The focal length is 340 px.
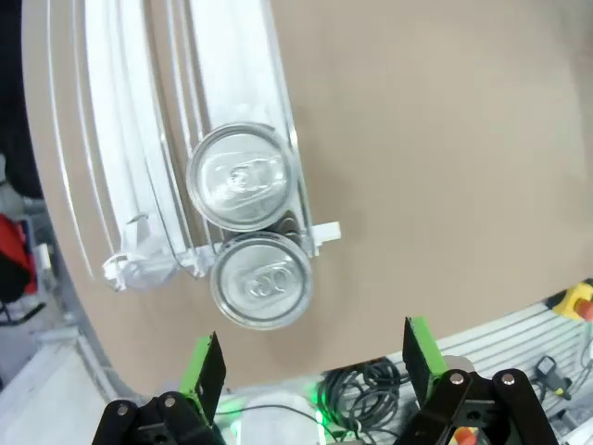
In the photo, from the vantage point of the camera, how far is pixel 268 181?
6.49 inches

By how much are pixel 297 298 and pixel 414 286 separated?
0.211m

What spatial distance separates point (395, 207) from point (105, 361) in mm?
1592

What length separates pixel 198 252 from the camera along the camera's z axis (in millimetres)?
321

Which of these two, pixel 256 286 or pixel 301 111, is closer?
pixel 256 286

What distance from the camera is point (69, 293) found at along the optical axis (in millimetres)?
1267

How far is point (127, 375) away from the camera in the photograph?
361 millimetres

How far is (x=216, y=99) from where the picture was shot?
286mm

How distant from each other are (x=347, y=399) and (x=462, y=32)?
55.0cm

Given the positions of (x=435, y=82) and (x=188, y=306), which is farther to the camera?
(x=188, y=306)

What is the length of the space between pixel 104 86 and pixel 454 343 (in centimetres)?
64.0

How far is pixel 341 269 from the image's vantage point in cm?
33.7

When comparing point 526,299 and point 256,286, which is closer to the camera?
point 256,286

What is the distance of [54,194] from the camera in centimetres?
29.8

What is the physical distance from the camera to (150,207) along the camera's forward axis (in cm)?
30.4

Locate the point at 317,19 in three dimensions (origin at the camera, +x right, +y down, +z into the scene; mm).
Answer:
(19, -196, 275)

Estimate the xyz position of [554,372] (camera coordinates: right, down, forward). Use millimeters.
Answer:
(575, 322, 542)
